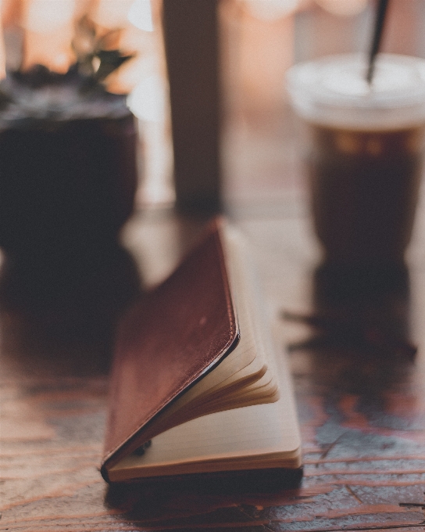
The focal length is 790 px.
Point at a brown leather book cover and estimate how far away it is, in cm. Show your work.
Position in the image: (169, 343)
Opposite edges: (101, 472), (219, 224)
Size in pixels = sqrt((219 - 101)^2 + (472 - 224)^2) = 275 px
Physical size: about 14.7 cm
Distance = focal length * physical size / size in pixels = 790 * 14.7 / 275 = 42.2 cm
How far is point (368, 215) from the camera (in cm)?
52.2
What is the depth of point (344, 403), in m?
0.44
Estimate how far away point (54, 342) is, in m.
0.49
